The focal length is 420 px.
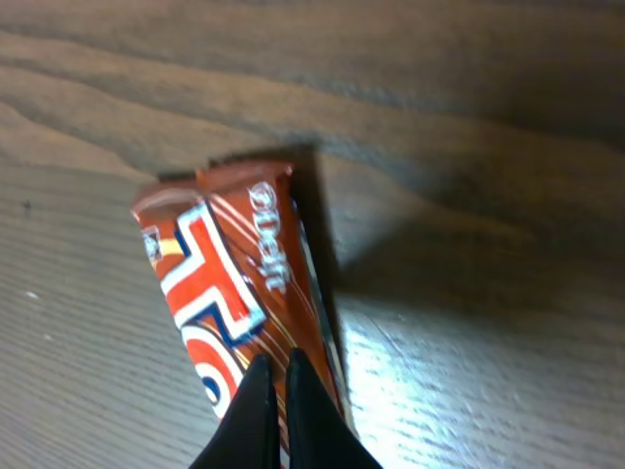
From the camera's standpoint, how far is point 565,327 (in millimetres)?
101

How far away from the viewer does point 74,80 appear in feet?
0.434

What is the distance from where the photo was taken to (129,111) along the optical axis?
0.128 meters

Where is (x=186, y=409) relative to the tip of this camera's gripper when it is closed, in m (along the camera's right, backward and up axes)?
(-0.033, -0.045, -0.025)

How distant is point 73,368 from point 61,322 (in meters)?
0.019

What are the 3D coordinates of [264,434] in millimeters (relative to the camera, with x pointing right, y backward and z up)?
(-7, -63, -30)

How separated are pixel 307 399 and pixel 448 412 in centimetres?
5.7

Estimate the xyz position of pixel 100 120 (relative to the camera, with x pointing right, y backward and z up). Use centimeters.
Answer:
(-6.9, -13.2, 3.7)

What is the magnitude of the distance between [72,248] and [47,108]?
0.163ft

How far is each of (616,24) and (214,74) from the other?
0.302 feet

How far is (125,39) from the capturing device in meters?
0.124

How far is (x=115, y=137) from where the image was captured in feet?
0.430

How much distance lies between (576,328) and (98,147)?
5.64 inches

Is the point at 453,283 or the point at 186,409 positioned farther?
the point at 186,409

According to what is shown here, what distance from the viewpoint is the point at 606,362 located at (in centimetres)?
10.0

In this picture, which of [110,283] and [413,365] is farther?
[110,283]

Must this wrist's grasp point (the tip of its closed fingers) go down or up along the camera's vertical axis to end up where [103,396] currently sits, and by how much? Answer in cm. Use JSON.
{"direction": "down", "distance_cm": 2.7}

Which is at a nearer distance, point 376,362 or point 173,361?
point 376,362

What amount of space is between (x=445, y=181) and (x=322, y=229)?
0.033 meters

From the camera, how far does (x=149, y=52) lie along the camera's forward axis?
0.122 metres

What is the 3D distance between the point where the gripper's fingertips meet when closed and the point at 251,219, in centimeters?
4.0

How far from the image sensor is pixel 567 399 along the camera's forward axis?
10.3 centimetres

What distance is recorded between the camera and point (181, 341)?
0.445ft

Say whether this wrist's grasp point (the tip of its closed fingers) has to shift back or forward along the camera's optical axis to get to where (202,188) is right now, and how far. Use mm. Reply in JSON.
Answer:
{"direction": "forward", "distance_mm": 18}

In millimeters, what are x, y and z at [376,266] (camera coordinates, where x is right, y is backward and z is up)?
(16, -112, -8)
